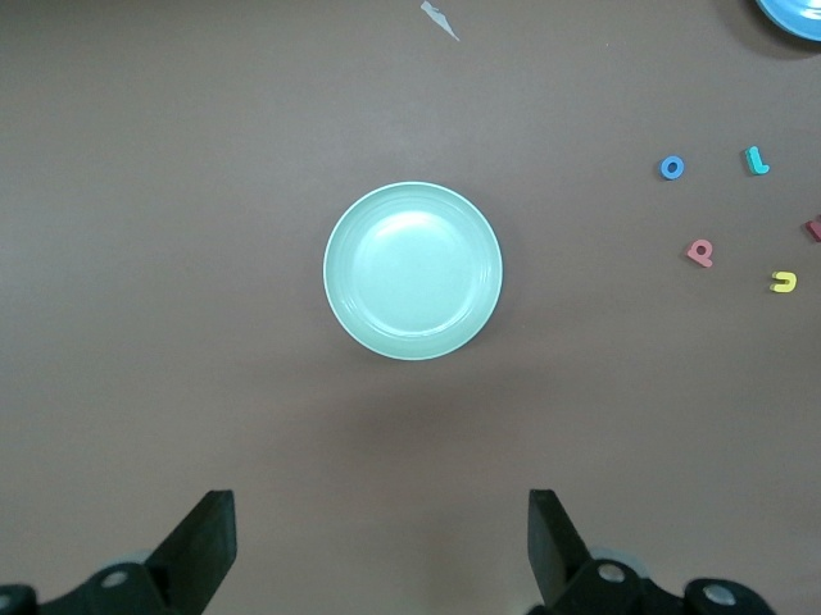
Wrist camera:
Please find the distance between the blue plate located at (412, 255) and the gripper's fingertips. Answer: 42.3 cm
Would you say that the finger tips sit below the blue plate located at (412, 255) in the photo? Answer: yes
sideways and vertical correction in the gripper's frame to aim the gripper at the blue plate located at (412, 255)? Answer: right 0.7 cm; up 9.2 cm
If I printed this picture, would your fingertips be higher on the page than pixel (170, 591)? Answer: yes
